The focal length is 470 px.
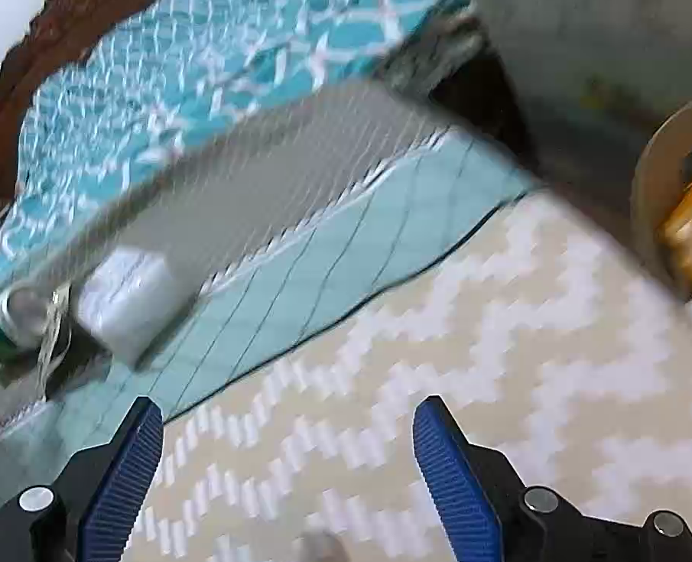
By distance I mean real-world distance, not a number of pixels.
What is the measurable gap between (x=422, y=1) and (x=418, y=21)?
4.4cm

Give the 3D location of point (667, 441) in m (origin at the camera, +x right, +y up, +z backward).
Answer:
(0.089, -0.042, -0.101)

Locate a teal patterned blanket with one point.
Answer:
(209,62)

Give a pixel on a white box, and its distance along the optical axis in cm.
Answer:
(128, 292), 24.4 cm

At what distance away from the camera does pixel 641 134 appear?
317 millimetres

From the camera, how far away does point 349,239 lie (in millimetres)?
235

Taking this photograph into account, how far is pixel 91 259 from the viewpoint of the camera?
0.406 m

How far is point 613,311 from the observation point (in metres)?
0.134

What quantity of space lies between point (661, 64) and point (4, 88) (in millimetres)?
2416

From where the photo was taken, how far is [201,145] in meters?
0.422

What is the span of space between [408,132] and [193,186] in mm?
207

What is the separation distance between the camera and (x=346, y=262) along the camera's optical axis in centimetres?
22.4

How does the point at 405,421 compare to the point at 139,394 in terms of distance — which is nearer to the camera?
the point at 405,421

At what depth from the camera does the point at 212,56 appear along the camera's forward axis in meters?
0.896

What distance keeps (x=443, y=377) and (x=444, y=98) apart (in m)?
0.394

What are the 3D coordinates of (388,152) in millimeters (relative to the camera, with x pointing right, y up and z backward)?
(27, 77, -276)

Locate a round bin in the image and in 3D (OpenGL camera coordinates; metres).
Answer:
[661, 170], at (0.157, 0.055, -0.191)

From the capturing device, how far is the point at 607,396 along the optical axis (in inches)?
4.73

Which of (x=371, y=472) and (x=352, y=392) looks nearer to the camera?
(x=371, y=472)

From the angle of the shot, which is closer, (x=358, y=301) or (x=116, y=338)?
(x=358, y=301)
